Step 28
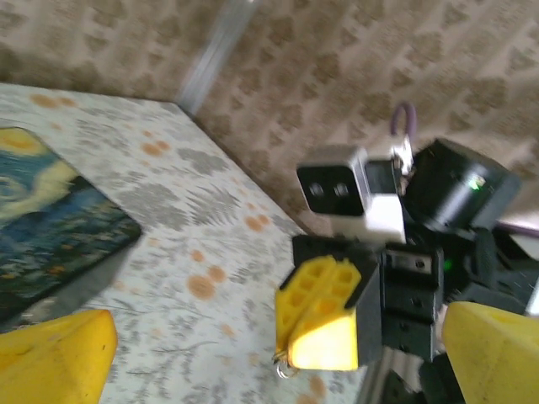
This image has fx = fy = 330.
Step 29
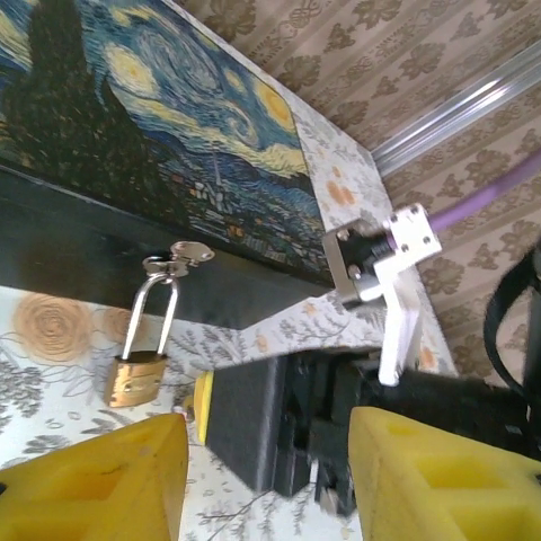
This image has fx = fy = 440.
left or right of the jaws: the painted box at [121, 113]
Left.
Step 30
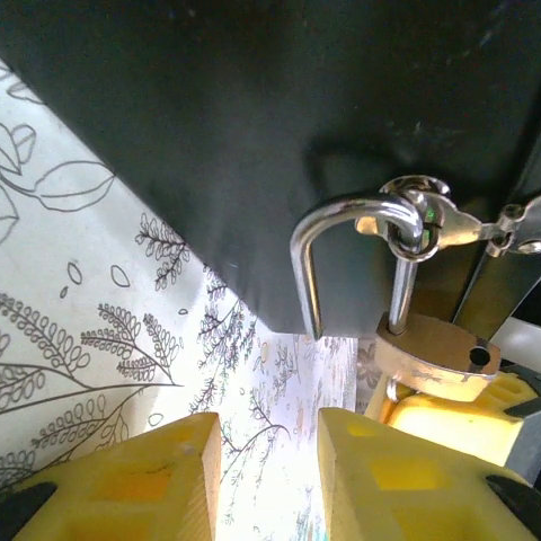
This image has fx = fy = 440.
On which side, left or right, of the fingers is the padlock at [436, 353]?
Right.
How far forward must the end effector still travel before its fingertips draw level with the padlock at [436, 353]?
2.6 cm.
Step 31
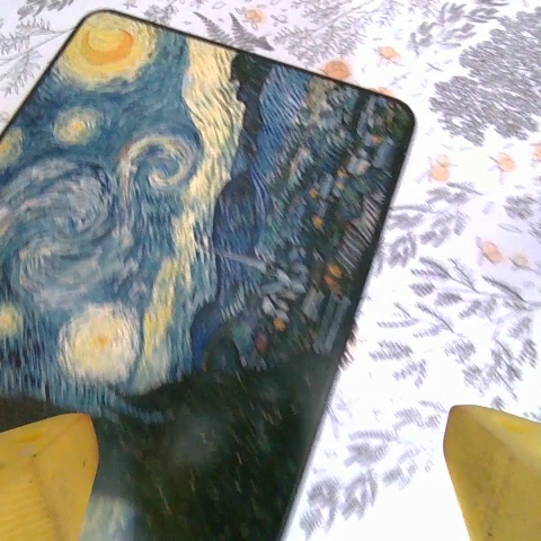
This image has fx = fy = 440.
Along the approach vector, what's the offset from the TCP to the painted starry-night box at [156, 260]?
9.5 cm.
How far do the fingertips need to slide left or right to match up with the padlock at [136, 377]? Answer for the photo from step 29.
Left 6.5 cm.
